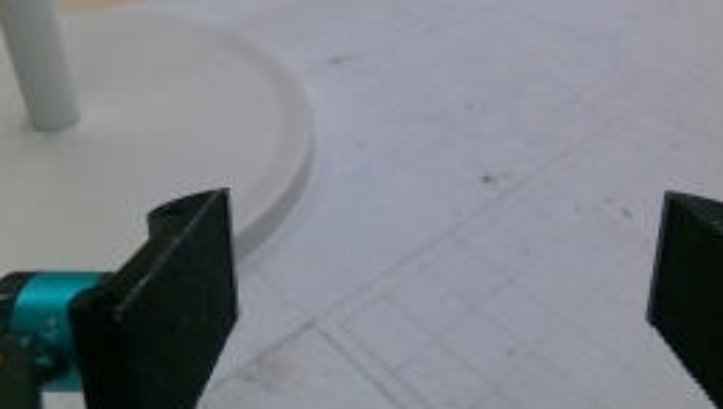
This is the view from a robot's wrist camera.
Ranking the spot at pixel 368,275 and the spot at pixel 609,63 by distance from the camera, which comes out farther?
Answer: the spot at pixel 609,63
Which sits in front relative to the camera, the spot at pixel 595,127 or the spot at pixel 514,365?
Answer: the spot at pixel 514,365
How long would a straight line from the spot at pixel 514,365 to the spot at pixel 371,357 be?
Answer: 1.8 in
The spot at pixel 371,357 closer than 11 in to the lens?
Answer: yes
